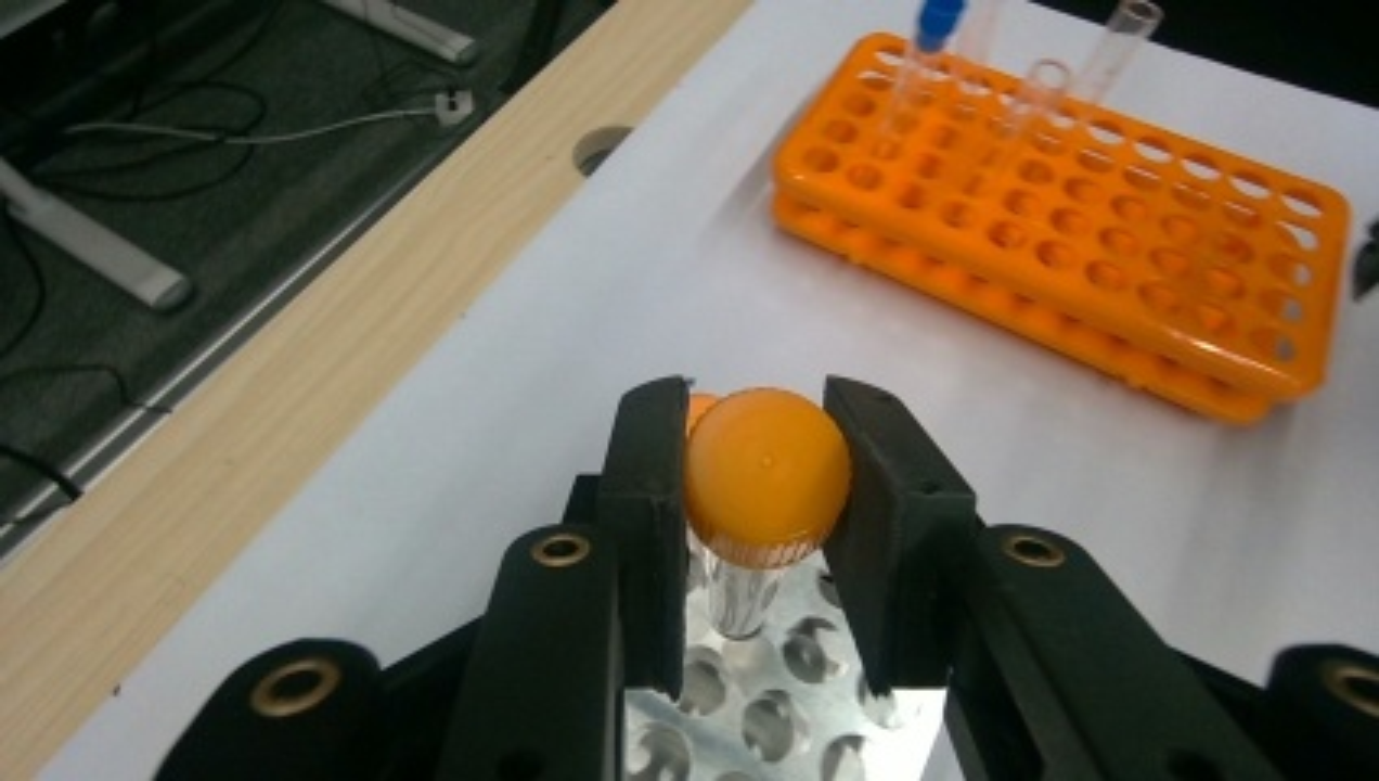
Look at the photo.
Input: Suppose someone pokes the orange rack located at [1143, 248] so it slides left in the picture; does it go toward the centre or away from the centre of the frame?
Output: toward the centre
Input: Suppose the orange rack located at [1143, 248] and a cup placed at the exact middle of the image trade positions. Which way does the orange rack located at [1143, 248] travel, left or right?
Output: left
